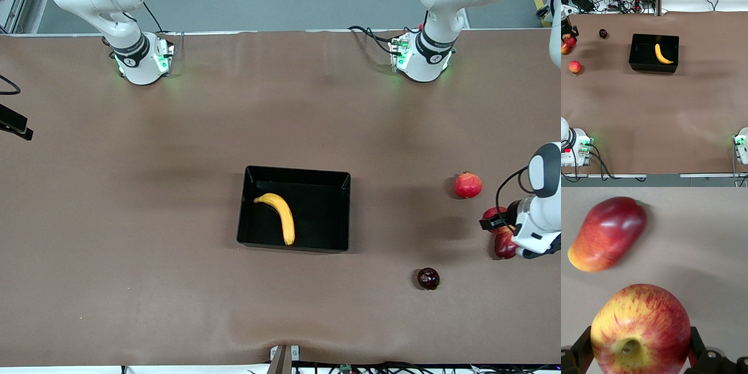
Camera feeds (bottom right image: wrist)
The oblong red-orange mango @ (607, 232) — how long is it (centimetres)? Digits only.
11.3
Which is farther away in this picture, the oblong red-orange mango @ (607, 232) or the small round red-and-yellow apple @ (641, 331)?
oblong red-orange mango
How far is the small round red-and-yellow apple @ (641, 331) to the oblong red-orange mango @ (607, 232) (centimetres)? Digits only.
12.9
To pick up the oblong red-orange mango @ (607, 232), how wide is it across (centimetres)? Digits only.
6.2
